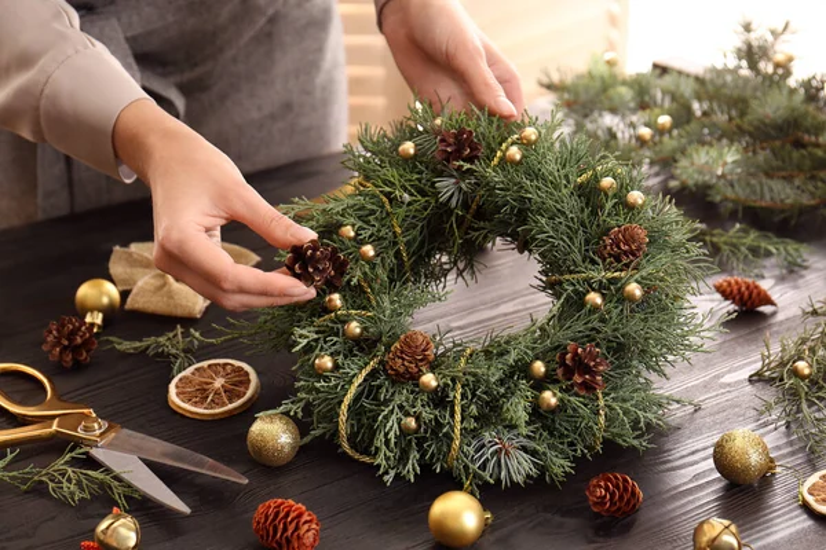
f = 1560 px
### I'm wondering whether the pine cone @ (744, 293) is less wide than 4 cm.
yes

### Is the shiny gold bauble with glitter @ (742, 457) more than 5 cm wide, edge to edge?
no

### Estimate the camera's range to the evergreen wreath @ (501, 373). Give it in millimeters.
920 mm

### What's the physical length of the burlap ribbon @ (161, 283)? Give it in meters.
0.106 m

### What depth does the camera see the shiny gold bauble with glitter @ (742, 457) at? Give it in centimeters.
90.4 cm

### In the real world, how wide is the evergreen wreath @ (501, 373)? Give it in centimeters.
29.1 cm

